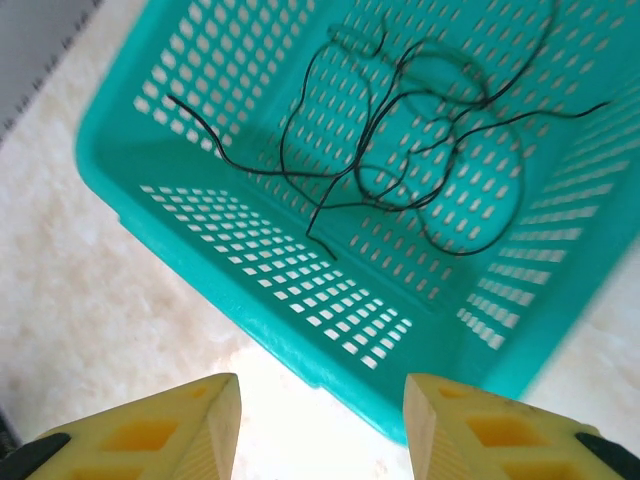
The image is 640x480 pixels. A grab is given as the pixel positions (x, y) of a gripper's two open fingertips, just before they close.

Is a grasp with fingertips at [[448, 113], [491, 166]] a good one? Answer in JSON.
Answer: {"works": true}

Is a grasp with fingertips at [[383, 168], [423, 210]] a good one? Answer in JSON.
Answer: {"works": false, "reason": "slips"}

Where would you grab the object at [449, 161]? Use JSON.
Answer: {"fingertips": [[442, 129], [481, 173]]}

